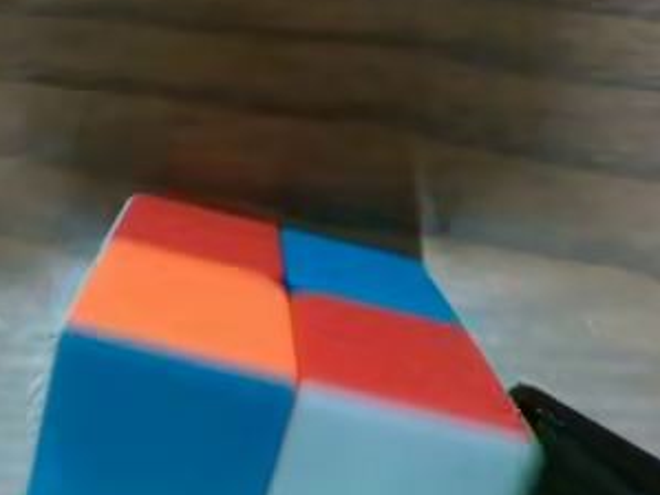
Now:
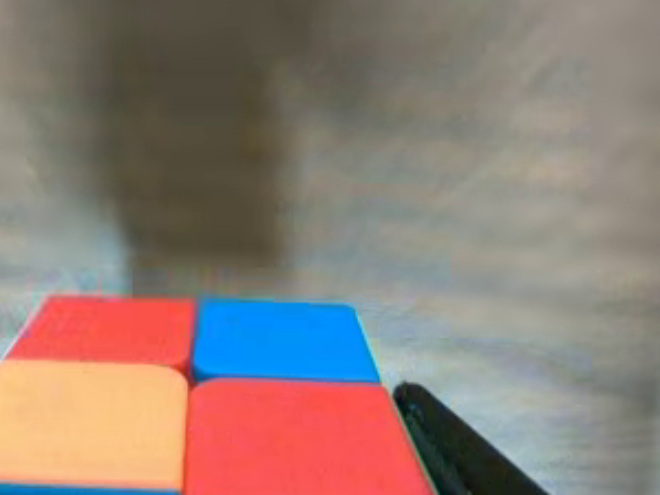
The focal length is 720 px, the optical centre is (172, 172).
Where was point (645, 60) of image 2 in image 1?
out of view
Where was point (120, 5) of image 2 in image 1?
out of view
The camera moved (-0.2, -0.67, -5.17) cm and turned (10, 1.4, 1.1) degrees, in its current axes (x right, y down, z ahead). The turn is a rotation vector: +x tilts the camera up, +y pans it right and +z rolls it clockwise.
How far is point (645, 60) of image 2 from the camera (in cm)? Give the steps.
Same point in image 1: out of view, so can't triangulate
Estimated depth ≈ 15.9 cm
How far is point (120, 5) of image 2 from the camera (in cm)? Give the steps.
Same point in image 1: out of view, so can't triangulate
Estimated depth ≈ 16.8 cm
